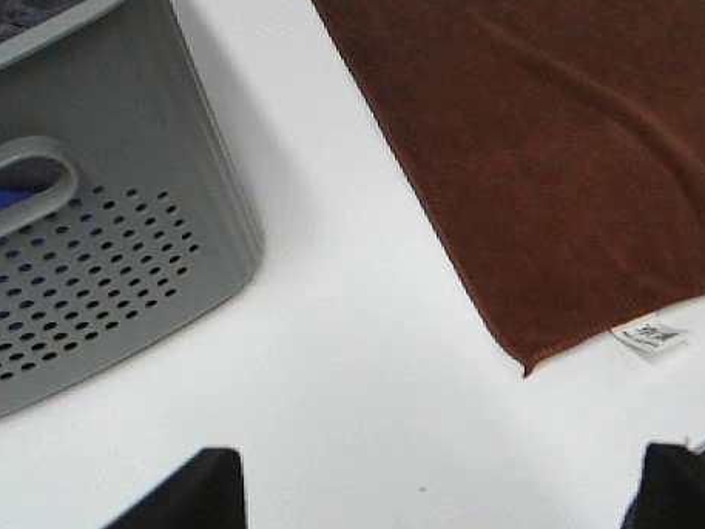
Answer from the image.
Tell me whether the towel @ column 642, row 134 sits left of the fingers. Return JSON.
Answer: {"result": false}
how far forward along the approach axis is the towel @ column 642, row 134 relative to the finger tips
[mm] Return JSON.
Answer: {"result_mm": 363}
